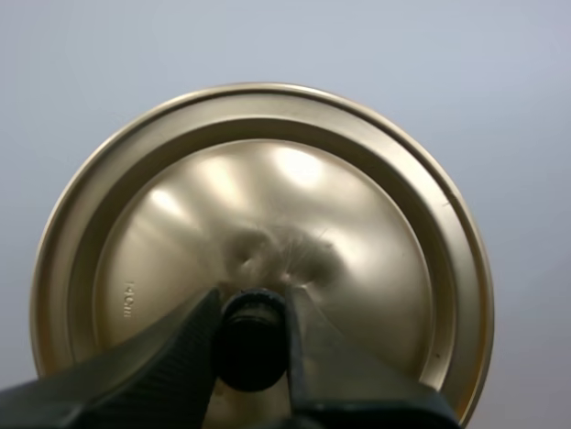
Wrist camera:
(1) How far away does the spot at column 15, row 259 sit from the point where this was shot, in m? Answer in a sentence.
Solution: Measured from the camera, the spot at column 15, row 259 is 0.430 meters away.
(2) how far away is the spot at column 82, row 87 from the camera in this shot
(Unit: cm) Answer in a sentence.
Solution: The estimated depth of the spot at column 82, row 87 from the camera is 44.9 centimeters.
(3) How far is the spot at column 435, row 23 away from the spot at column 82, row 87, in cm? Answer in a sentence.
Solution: The estimated distance from the spot at column 82, row 87 to the spot at column 435, row 23 is 46.0 centimeters.
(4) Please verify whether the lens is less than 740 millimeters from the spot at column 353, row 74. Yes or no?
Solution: Yes
